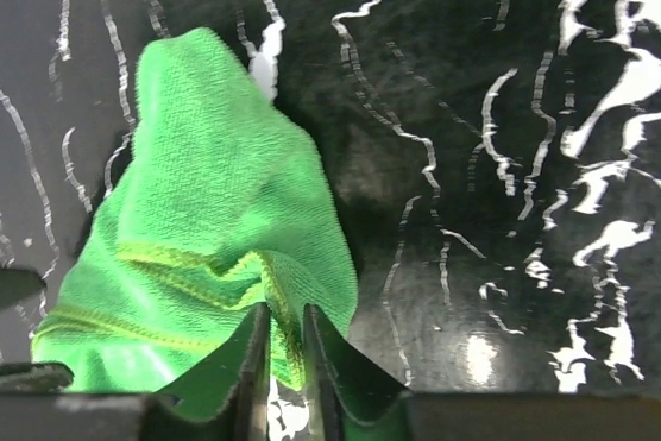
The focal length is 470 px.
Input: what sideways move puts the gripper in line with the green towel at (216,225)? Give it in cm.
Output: 2.4 cm to the left
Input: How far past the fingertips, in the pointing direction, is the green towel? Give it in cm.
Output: roughly 3.1 cm
